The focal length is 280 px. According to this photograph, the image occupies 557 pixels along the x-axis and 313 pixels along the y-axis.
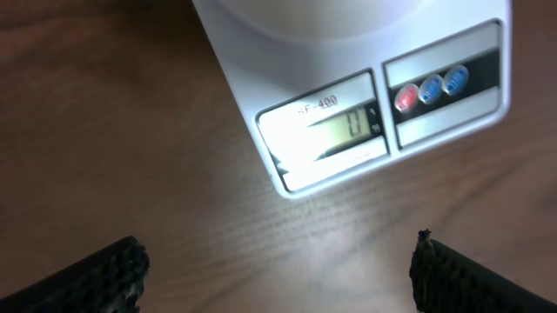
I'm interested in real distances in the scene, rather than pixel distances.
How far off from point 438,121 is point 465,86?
0.024m

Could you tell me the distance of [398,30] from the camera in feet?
0.478

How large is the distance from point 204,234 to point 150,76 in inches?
4.27

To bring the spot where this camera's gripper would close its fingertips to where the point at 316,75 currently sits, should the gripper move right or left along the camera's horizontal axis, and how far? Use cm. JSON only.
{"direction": "right", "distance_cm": 2.0}

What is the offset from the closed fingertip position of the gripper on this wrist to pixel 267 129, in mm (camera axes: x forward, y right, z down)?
(62, -6, -49)

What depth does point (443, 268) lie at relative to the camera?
8.1cm

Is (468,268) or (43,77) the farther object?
(43,77)

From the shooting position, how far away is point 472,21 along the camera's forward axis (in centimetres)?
14.8

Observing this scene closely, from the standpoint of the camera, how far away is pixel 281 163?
6.58 inches

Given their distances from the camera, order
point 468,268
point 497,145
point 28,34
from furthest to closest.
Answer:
point 497,145 → point 28,34 → point 468,268

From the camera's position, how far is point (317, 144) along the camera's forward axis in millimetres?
166

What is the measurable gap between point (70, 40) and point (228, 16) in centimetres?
9.2

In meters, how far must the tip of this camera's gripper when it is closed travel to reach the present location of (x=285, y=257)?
0.122

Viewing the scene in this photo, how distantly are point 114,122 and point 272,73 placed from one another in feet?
0.331

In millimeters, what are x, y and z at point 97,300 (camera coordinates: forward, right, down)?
(76, -50, 39)

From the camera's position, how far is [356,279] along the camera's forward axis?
22.2 centimetres

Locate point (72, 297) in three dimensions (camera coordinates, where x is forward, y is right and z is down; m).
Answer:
(0.065, -0.048, 0.033)

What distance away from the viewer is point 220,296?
0.214 meters

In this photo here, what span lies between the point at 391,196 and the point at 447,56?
98 mm

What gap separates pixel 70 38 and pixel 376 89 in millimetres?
171

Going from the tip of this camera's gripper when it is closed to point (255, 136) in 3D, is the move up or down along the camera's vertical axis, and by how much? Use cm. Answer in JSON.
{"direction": "up", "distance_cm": 4.5}

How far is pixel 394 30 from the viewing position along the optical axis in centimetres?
14.5

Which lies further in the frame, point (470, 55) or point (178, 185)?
point (178, 185)

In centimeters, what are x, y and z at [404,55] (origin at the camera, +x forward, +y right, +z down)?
(15.1, 6.6, -5.5)

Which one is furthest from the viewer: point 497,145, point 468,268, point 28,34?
point 497,145

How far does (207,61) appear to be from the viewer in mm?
163

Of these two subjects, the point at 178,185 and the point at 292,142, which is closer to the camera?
the point at 292,142
